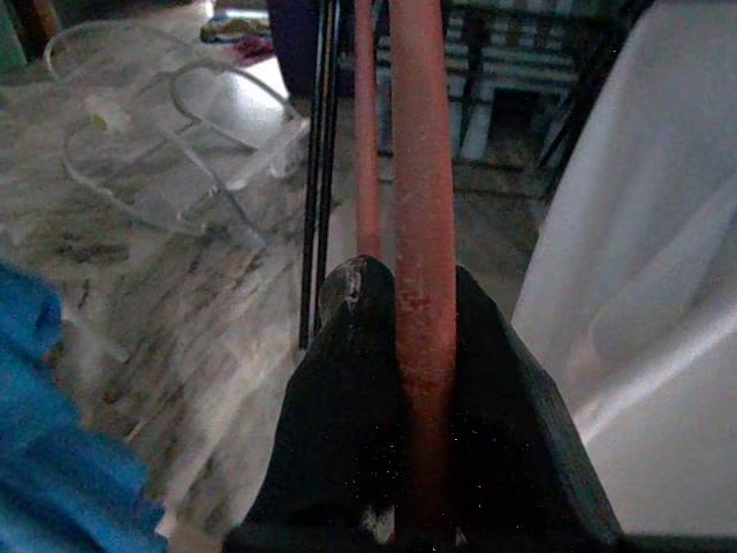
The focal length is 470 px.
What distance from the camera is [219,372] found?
87.7cm

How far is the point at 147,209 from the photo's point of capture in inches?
46.38

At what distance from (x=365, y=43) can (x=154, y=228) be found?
3.564 ft

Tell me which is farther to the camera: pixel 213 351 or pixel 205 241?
pixel 205 241

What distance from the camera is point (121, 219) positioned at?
1.15 meters

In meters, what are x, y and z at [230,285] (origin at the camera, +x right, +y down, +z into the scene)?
(-0.302, 0.036, 1.024)

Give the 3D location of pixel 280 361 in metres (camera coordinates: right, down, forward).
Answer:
(-0.170, 0.178, 0.900)

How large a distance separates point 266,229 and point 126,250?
12.70 inches

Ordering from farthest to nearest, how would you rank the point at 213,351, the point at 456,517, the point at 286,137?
the point at 286,137
the point at 213,351
the point at 456,517

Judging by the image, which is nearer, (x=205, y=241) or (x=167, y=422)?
(x=167, y=422)

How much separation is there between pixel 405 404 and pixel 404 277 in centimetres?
1.7

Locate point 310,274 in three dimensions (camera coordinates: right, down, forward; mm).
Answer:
(-97, 10, 783)

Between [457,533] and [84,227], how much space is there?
1271 millimetres

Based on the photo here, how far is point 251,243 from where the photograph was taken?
1.12m

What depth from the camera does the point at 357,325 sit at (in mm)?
65

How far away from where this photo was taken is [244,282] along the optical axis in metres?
1.03

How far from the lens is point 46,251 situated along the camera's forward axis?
3.451 feet

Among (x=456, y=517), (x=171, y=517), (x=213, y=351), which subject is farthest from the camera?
(x=213, y=351)

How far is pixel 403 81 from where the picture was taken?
71mm

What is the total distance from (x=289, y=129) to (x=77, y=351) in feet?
2.18

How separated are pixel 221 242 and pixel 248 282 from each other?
0.488 feet

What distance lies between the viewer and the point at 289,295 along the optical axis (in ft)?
3.33

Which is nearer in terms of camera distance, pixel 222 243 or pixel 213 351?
pixel 213 351
